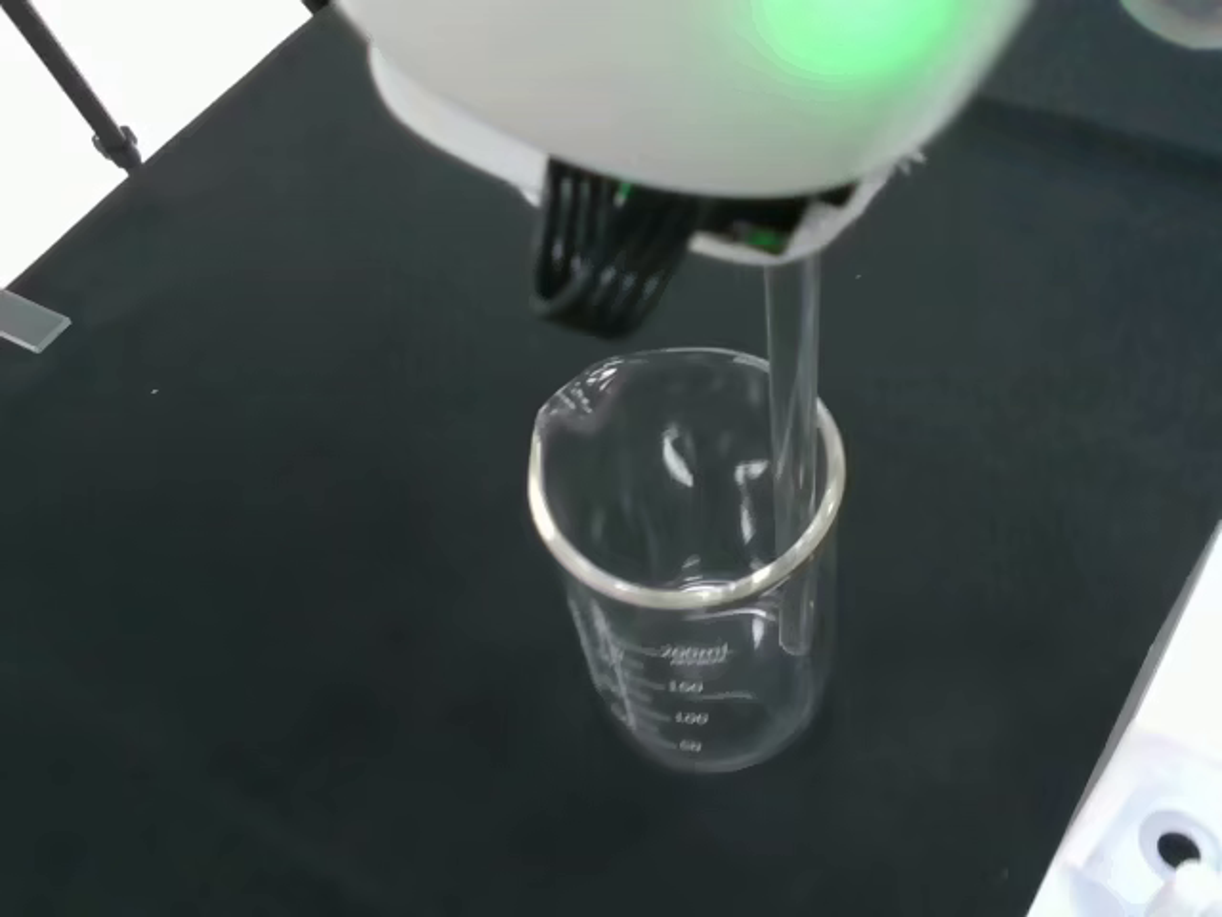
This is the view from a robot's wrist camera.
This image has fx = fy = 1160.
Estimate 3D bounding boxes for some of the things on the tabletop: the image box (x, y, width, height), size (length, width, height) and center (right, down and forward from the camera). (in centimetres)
clear glass beaker: [529, 350, 317, 422], [6.5, 6.5, 9.8], [2.2, 3.1, 28.7] cm

